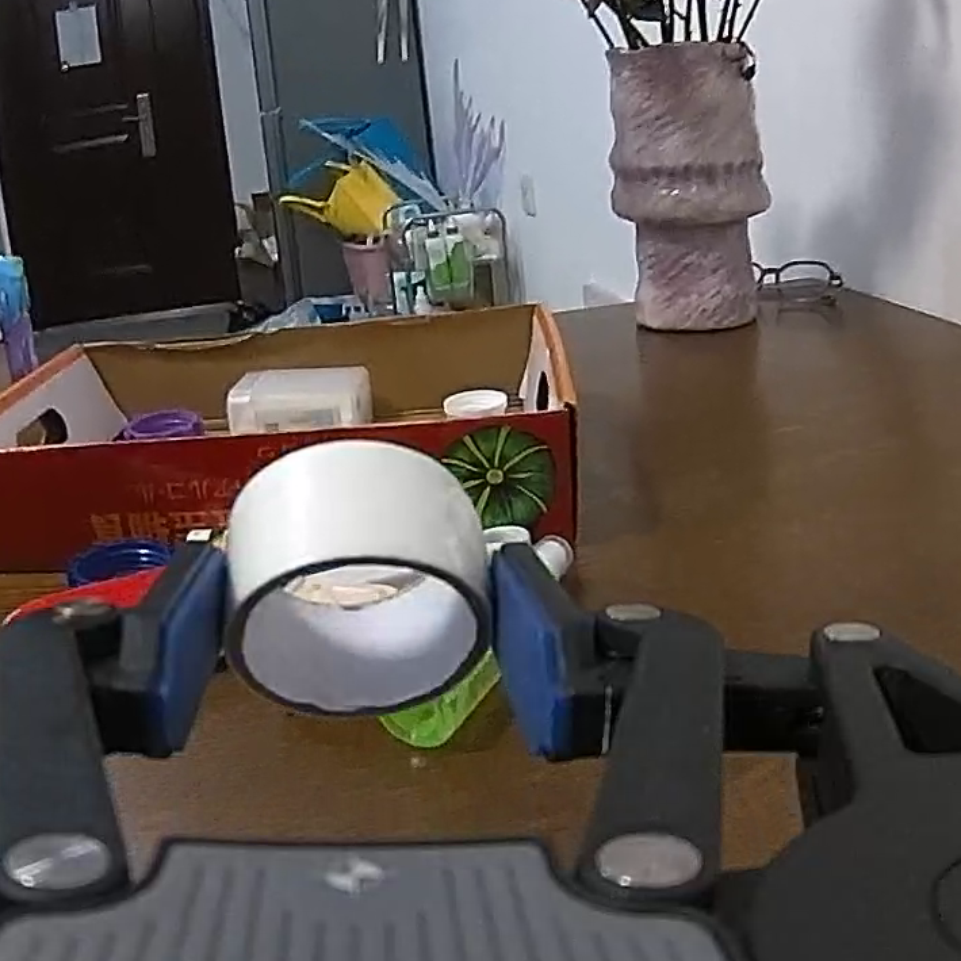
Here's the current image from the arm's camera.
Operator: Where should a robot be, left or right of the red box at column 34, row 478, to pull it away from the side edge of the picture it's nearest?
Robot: right
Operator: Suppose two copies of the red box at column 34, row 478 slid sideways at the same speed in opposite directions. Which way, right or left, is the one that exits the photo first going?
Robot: left
